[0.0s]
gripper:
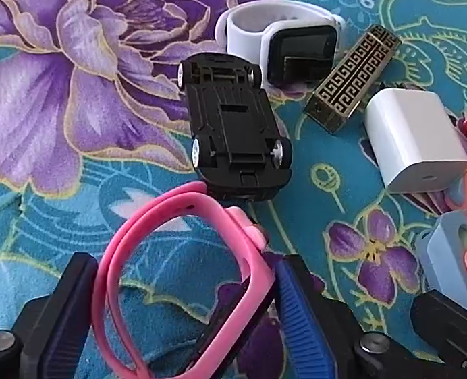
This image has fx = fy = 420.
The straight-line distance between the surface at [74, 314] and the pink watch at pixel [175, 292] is 0.050 m.
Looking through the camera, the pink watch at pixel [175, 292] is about 0.140 m away.
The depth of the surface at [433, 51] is 0.240 m.
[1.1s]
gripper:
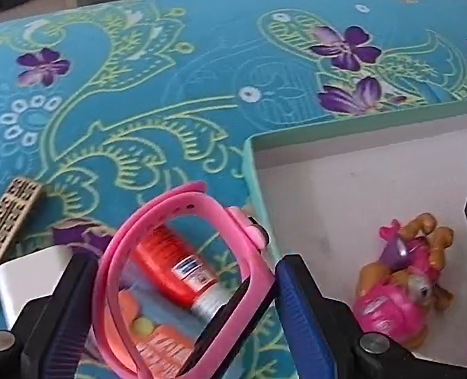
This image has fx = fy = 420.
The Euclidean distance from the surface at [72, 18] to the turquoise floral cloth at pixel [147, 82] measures 0.111 m.
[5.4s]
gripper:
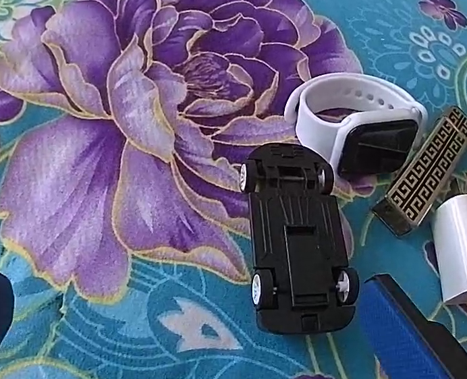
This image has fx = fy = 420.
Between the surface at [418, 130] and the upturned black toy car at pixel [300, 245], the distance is 0.081 m.
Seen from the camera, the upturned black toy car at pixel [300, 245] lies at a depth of 0.139 m.
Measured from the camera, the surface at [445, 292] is 0.160 m away.
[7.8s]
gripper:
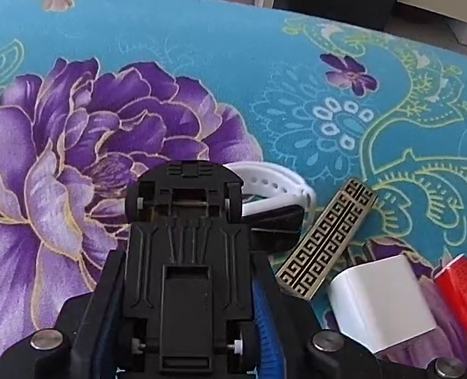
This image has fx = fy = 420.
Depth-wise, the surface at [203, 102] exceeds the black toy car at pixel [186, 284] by 0.157 m.
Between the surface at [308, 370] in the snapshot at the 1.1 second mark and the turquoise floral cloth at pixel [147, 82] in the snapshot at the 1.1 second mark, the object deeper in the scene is the turquoise floral cloth at pixel [147, 82] in the snapshot at the 1.1 second mark.
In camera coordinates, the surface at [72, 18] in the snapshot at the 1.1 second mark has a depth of 0.317 m.
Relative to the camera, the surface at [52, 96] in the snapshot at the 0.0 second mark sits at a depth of 0.170 m.
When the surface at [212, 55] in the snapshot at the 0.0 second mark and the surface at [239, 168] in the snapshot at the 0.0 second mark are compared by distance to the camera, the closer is the surface at [239, 168] in the snapshot at the 0.0 second mark.
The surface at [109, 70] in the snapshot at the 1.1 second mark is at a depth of 0.287 m.
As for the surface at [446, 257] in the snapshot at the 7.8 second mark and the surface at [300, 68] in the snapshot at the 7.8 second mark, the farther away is the surface at [300, 68] in the snapshot at the 7.8 second mark.
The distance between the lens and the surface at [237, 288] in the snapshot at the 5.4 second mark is 0.152 m.
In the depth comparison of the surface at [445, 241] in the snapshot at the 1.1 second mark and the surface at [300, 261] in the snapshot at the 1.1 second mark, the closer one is the surface at [300, 261] in the snapshot at the 1.1 second mark.
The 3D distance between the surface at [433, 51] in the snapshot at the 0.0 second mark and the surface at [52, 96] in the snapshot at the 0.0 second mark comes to 0.231 m.
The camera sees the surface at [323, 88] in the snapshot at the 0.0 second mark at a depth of 0.186 m.
